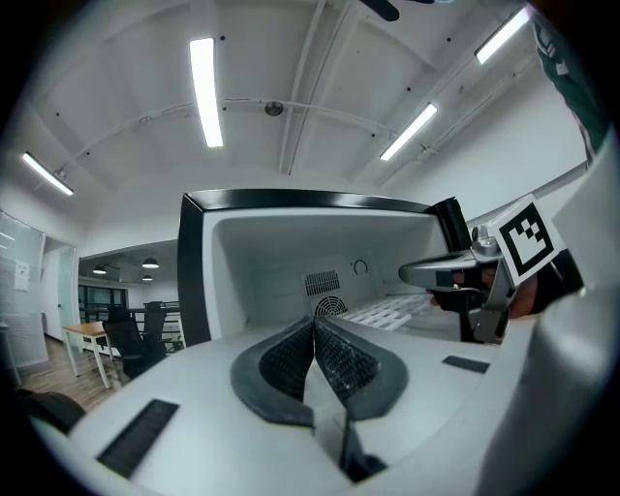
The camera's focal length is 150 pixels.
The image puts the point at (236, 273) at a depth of 0.171 m.
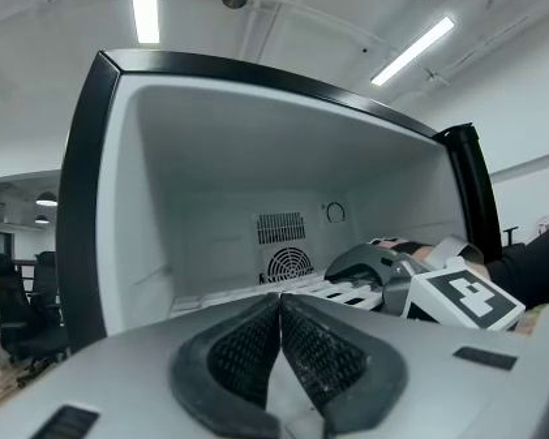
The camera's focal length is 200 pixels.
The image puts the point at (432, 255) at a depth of 0.146 m.
